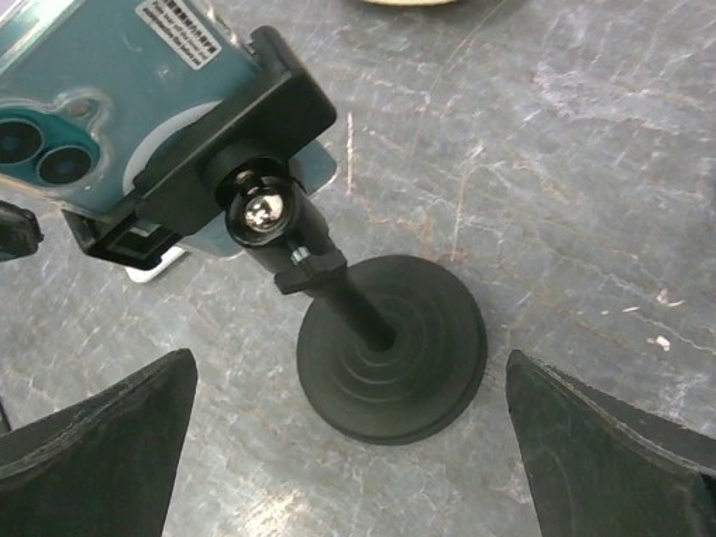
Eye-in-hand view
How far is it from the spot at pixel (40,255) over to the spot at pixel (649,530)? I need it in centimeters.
Around 47.8 cm.
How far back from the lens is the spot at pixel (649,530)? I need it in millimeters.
Somewhere near 78 mm.
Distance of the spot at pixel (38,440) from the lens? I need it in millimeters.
I'd estimate 87 mm.
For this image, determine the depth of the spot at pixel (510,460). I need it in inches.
Its depth is about 11.1 in.
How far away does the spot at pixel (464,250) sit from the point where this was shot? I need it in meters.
I'd say 0.337 m.
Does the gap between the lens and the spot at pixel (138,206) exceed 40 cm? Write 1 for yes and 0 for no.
0
